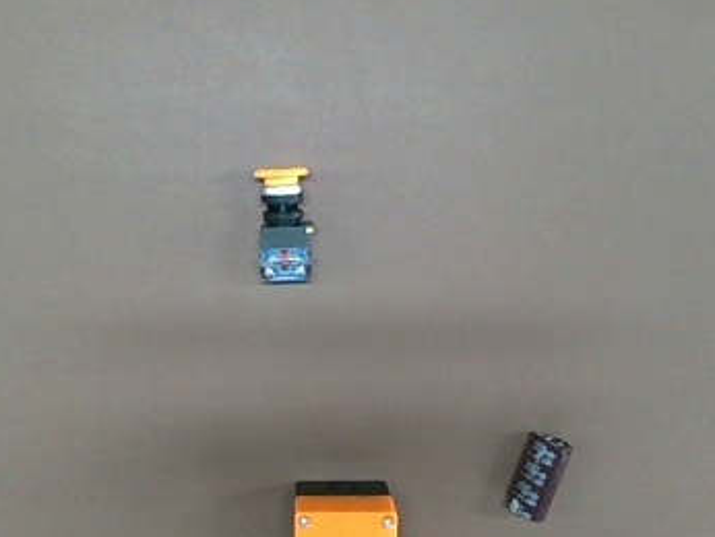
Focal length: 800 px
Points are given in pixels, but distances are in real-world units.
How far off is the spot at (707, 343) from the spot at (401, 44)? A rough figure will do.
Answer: approximately 13 in
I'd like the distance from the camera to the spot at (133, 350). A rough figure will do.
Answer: approximately 23 in
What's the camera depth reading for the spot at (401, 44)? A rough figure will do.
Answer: approximately 23 in
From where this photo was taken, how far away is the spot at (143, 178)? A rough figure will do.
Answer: approximately 23 in
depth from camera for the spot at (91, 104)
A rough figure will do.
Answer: approximately 22 in
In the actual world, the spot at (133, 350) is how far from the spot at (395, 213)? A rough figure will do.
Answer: approximately 9 in
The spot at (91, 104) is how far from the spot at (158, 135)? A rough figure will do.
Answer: approximately 2 in
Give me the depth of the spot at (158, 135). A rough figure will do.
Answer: approximately 22 in
